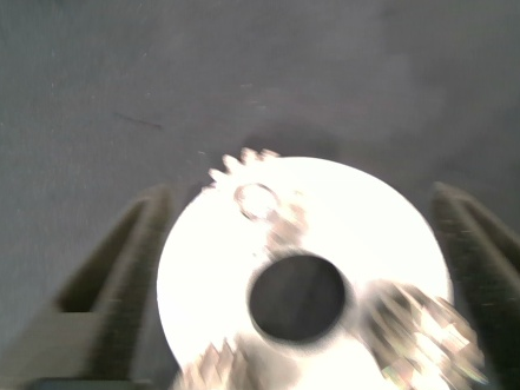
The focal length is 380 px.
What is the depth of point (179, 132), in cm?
18.7
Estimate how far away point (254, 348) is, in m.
0.190
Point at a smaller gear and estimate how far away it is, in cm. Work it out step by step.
Position in the image: (214, 388)
Endpoints: (177, 377), (254, 377)
Apparent size = 254 − 177 = 77 px
Real size ≈ 3.5 cm
Distance = focal length × real size ÷ apparent size = 380 × 3.5 ÷ 77 = 17.3 cm
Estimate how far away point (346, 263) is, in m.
0.183
